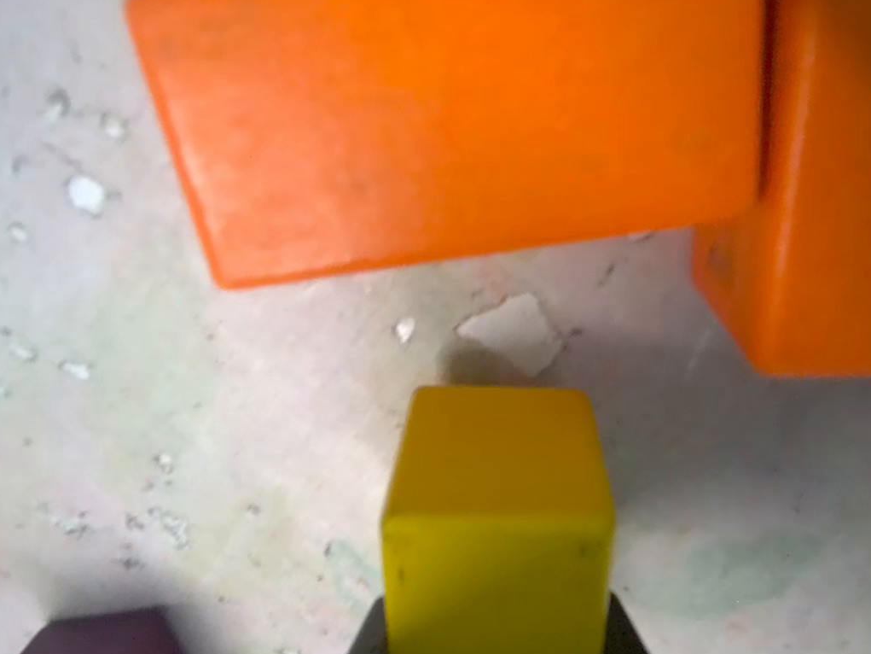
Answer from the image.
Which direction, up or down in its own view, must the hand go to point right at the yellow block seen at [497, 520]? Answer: up
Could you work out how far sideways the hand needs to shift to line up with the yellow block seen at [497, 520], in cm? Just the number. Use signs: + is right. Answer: 0.2
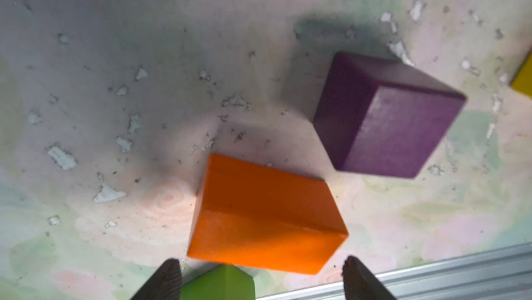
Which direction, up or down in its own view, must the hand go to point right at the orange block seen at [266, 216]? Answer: up
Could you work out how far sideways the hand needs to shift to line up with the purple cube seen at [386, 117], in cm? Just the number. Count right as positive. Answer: 3.4
